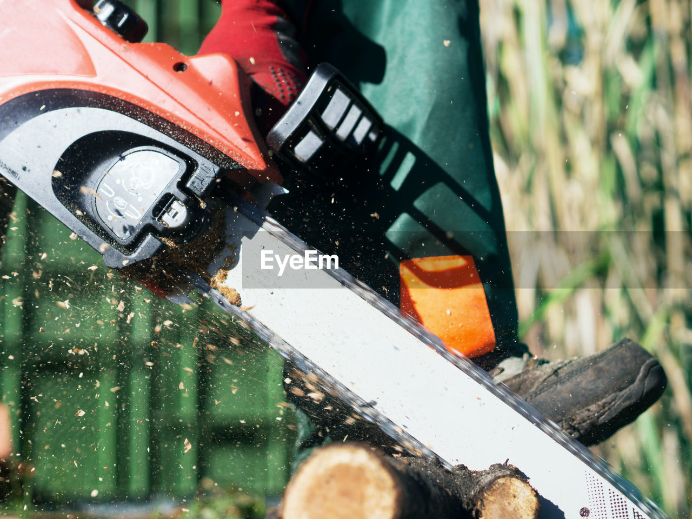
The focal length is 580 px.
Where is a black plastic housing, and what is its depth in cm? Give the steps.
Pixel: (326, 125)
Endpoints: (285, 161), (361, 95)
Size in pixels = sqrt((361 - 285)**2 + (161 - 95)**2) = 101 px
Physical size ~ 9.0 cm
Depth = focal length * physical size / size in pixels = 580 * 9.0 / 101 = 51.7 cm
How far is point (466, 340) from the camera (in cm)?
56.9
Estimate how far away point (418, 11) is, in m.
0.645
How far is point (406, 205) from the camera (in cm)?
63.6
